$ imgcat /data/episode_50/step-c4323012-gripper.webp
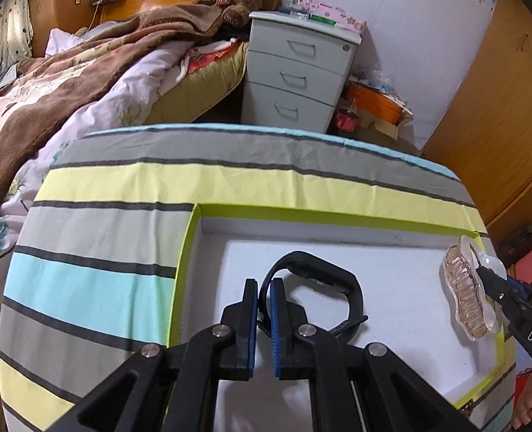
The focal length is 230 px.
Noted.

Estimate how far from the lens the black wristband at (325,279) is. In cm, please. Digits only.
12.9
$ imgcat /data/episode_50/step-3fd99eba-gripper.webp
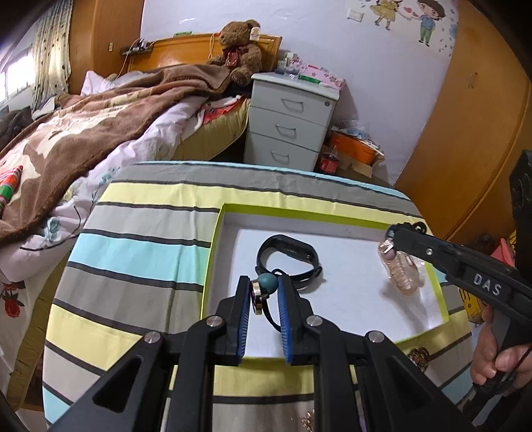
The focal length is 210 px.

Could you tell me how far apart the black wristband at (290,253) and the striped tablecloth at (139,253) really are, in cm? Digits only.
16.4
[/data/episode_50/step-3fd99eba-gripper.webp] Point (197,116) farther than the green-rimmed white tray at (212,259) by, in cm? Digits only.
51.4
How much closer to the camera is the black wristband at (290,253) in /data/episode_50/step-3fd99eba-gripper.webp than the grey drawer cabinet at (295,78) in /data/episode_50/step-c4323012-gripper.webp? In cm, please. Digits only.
53.7
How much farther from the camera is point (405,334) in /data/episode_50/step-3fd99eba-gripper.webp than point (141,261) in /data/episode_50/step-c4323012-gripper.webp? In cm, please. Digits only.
3.4
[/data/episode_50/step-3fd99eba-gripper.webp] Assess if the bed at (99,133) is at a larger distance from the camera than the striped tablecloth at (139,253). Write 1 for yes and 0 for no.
1
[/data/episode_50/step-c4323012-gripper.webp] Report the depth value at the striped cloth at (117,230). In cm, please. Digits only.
14.5
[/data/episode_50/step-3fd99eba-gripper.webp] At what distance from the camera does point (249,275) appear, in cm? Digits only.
19.7
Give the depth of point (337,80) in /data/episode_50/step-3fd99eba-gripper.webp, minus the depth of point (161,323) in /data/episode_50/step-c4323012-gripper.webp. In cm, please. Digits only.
73.7
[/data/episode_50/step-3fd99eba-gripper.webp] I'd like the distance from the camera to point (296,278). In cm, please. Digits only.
18.3
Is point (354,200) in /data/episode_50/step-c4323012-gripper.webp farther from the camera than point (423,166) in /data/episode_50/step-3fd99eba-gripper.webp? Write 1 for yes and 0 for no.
0
